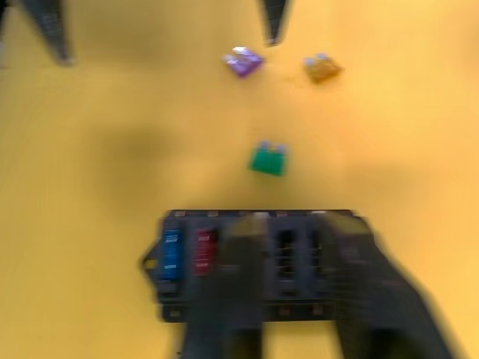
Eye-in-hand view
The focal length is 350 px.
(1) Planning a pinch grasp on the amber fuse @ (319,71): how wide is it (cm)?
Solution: 1.8 cm.
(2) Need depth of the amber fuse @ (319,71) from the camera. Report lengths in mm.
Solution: 206 mm.
